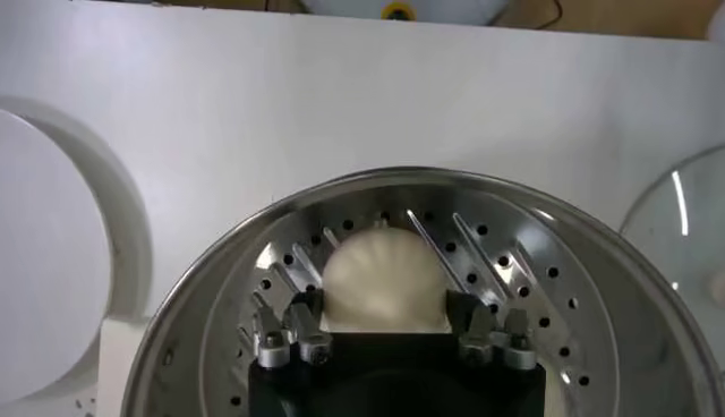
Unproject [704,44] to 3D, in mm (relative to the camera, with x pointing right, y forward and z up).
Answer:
(329, 360, 161)

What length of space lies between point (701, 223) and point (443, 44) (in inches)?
12.58

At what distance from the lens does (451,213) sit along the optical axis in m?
0.238

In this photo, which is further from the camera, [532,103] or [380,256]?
[532,103]

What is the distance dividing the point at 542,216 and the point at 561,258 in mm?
31

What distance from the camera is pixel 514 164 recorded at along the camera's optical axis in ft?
1.226

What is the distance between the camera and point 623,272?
170 millimetres

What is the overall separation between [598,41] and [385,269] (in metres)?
0.332

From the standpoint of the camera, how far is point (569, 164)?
37.3 centimetres

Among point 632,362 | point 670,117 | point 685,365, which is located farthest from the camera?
point 670,117

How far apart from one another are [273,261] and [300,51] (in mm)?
232

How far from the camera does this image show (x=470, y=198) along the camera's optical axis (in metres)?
0.234

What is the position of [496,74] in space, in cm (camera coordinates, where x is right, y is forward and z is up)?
(13.0, 36.9, 13.5)

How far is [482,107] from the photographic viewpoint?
37.1cm

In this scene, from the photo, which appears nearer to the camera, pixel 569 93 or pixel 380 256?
pixel 380 256

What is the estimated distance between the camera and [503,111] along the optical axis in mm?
371

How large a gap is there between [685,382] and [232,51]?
42.7 cm

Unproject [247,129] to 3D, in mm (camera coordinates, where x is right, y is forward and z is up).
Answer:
(-122, 379, 82)

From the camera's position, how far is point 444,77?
1.214ft

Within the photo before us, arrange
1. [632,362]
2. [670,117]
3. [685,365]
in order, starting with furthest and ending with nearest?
[670,117]
[632,362]
[685,365]

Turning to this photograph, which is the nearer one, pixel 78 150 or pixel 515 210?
pixel 515 210

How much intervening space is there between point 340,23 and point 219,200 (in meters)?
0.218

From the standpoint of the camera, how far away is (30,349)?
1.331ft
